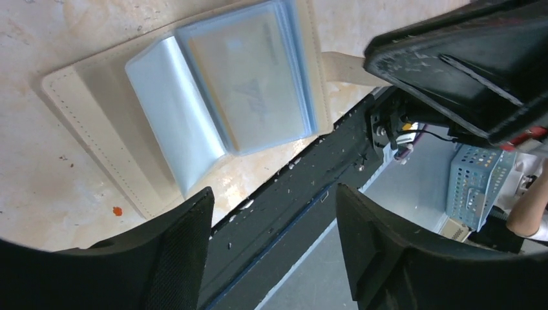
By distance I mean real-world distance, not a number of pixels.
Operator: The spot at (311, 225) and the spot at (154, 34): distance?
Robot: The distance is about 24.8 cm.
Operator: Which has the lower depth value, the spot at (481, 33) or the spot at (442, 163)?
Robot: The spot at (481, 33) is in front.
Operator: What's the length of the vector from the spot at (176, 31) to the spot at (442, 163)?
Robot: About 63.2 cm.
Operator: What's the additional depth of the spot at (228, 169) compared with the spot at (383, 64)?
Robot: About 7.9 cm.
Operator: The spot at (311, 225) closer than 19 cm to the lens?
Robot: no
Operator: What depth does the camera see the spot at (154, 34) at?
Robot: I'd say 16.0 cm.
